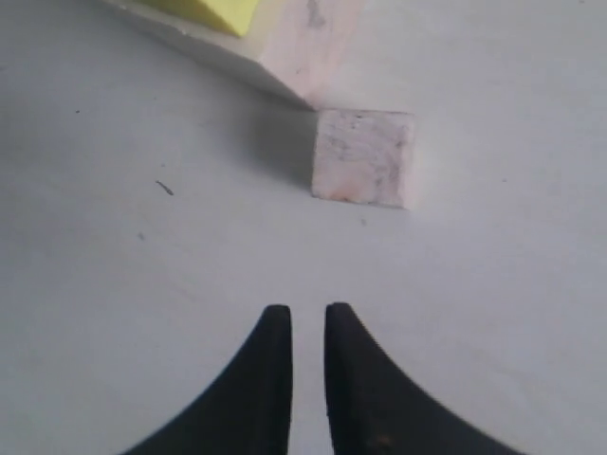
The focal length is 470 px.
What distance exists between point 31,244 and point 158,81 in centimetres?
13.3

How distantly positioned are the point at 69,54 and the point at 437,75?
0.22 meters

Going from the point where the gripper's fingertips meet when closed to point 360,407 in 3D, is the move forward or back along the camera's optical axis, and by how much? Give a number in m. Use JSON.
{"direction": "back", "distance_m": 0.047}

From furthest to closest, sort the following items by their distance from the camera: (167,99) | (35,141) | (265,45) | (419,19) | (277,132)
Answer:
(35,141) > (167,99) > (277,132) > (419,19) > (265,45)

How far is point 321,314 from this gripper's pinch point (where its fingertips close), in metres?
0.12

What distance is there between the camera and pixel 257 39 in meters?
0.17

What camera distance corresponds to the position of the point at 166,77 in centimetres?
27.1

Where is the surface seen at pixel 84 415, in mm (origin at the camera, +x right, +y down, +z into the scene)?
(-129, 124, 282)

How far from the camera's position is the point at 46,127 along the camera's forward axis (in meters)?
0.30

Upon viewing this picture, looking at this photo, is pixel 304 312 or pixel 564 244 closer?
pixel 564 244

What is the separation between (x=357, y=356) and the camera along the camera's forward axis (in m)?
0.09

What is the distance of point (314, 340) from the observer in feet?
0.79

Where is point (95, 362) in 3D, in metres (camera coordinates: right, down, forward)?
(-0.123, 0.092, 0.281)

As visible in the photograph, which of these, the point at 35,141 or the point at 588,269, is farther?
the point at 35,141

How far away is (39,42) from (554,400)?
34.8 cm

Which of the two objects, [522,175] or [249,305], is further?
[249,305]

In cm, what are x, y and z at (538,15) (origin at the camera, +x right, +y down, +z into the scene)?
(10.7, -8.7, 21.3)

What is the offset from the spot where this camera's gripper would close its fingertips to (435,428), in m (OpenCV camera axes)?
(0.017, -0.003, -0.054)

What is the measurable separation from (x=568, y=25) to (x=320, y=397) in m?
0.21

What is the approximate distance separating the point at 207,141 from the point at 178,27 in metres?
0.09

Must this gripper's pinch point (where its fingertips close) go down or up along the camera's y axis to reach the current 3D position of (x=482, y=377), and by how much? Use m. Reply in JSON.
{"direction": "down", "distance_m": 0.044}

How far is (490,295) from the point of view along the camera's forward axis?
0.709ft

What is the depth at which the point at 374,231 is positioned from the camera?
0.23 metres

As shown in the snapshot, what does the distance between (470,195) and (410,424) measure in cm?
16.9

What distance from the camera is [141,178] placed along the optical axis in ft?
0.90

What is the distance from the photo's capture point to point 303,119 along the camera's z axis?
245 millimetres

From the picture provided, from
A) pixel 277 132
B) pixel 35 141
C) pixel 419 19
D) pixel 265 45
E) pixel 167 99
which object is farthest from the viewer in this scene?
pixel 35 141
